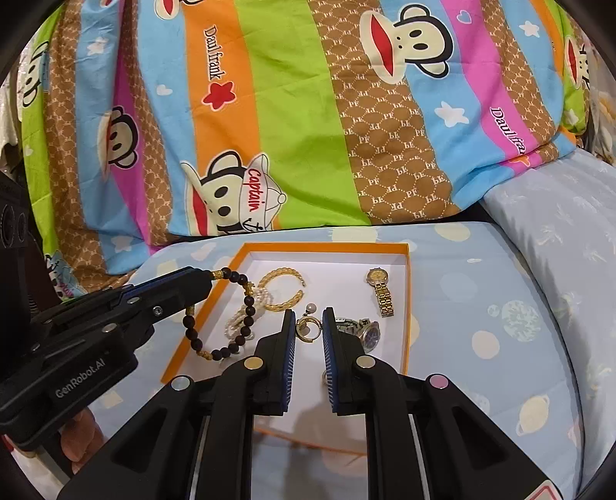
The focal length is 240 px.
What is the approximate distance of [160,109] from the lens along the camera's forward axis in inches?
13.70

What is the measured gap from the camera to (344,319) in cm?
21.5

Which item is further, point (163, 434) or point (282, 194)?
point (282, 194)

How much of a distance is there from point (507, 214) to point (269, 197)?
376mm

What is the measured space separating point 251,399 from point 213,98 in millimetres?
493

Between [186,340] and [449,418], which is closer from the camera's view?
[449,418]

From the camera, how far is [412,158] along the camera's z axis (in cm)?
32.5

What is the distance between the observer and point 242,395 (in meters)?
0.061

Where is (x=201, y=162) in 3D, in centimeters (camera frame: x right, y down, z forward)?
(-20.4, -18.1, 38.9)

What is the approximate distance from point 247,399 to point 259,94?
0.467 m

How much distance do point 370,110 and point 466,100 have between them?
7.80 inches

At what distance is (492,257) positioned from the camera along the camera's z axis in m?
0.226

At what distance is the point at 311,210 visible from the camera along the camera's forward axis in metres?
0.391

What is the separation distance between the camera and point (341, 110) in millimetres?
345

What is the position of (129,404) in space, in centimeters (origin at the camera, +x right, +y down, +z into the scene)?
(-21.6, 17.4, 18.2)

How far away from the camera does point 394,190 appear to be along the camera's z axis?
0.336m

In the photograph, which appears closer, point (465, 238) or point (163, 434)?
point (163, 434)

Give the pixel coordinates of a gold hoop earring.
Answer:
(308, 327)
